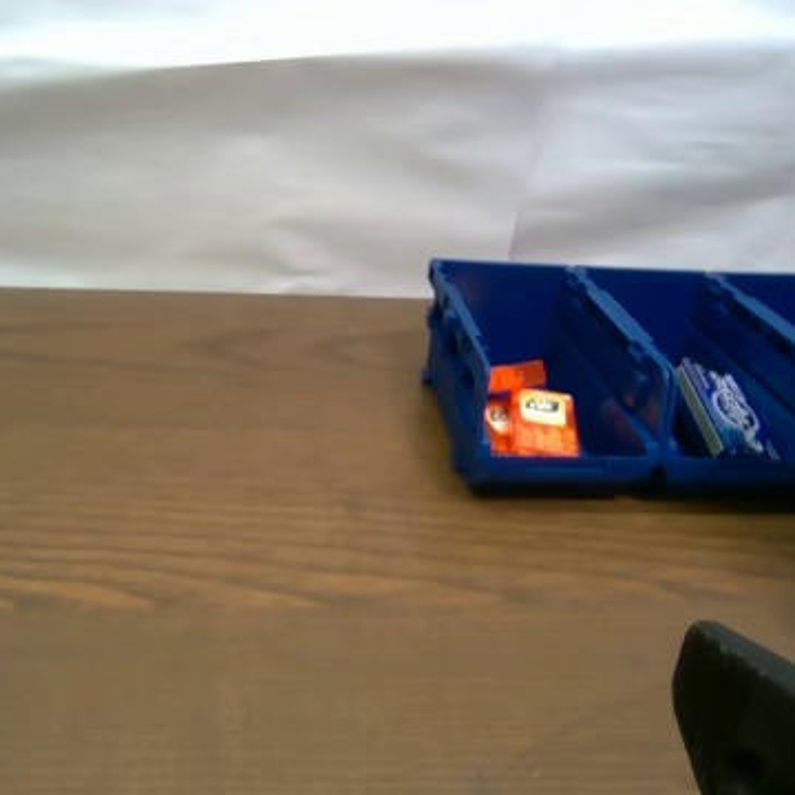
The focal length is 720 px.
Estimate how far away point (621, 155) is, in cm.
56.7
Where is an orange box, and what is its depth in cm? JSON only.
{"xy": [544, 409], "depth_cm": 41.4}
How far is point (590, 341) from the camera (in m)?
0.441
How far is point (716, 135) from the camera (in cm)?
56.1
